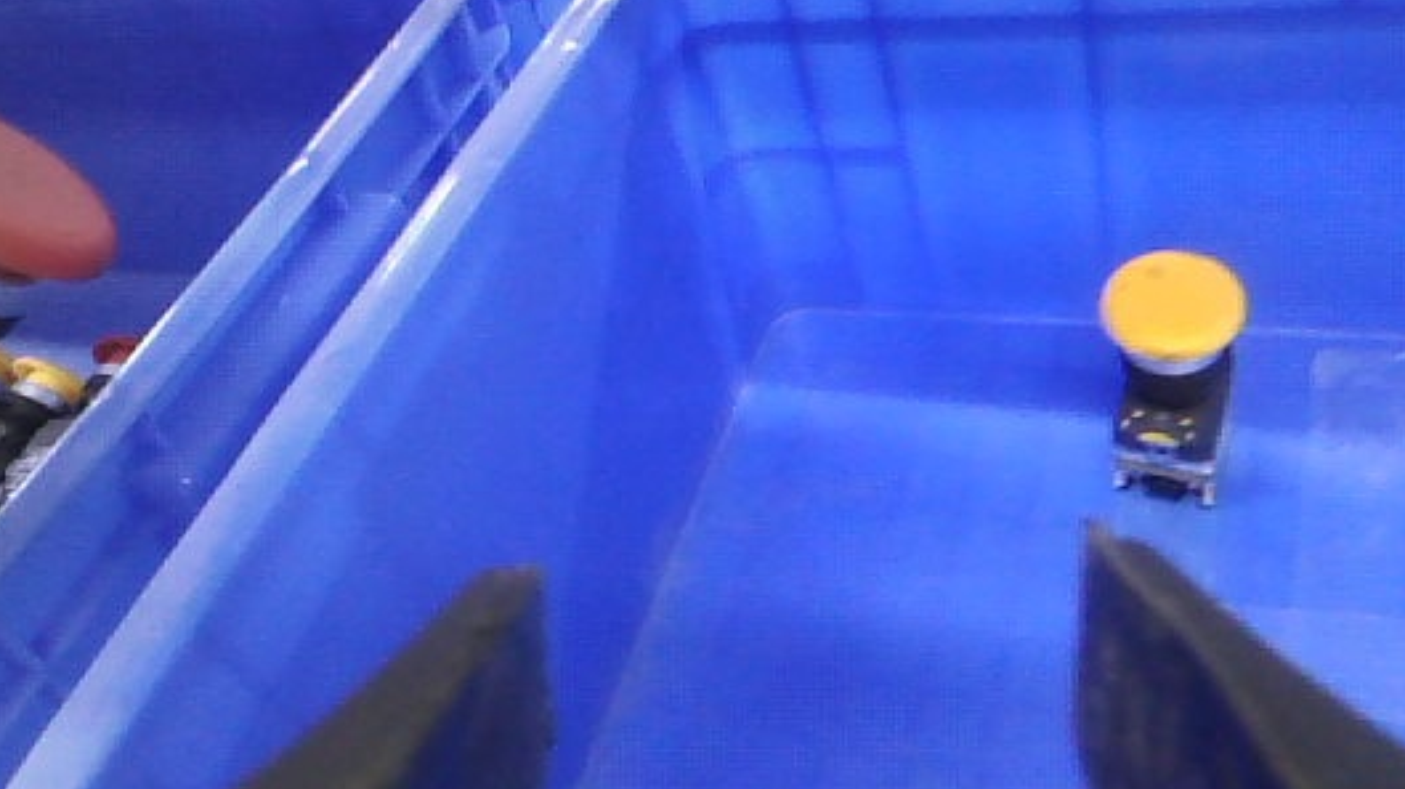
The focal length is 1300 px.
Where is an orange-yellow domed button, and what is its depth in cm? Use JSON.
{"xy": [1172, 306], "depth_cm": 34.7}
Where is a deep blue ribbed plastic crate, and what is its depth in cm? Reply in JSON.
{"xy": [729, 346], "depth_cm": 45.2}
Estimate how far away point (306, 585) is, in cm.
26.0
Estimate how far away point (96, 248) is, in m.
0.21
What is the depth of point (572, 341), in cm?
35.3
